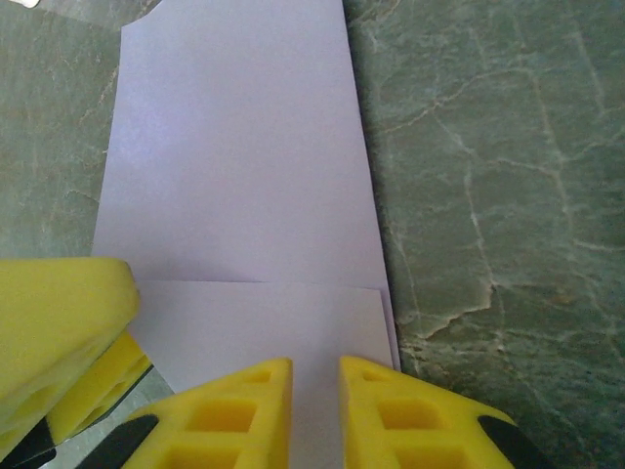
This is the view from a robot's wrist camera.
### From the camera's point of view, is the sheet @ (234, 147) more than 9 inches away? Return a boolean.
false

### How far off is the spot at (80, 265) from the sheet @ (234, 147)? A rough figure will do. Tell me briefly.
About 2 inches apart.

### please estimate depth for the spot at (424, 307)
A rough figure will do. Tell me briefly.
Its depth is about 3 inches.

### The spot at (325, 251) vs the spot at (496, 255), which is nearer the lens? Tell me briefly.
Should be the spot at (496, 255).

### which of the spot at (404, 264) and the spot at (591, 328) does the camera see from farther away
Tell me briefly.
The spot at (404, 264), it's more distant.

### Under 8.2 inches from the camera, the spot at (80, 265)? Return a boolean.
true

